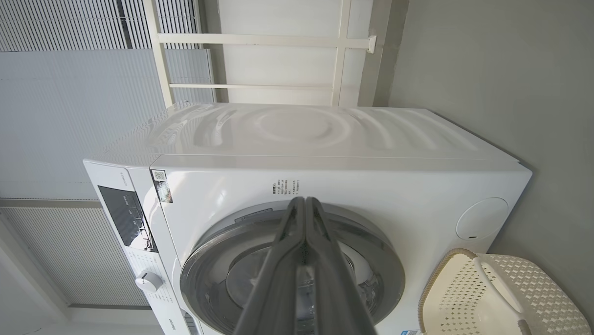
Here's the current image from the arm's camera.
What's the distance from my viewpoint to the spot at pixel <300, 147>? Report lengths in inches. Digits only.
17.1

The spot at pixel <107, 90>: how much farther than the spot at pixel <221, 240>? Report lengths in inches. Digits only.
26.0

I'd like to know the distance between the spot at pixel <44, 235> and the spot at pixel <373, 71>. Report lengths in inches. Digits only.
85.4

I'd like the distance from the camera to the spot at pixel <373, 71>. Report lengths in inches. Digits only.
36.8

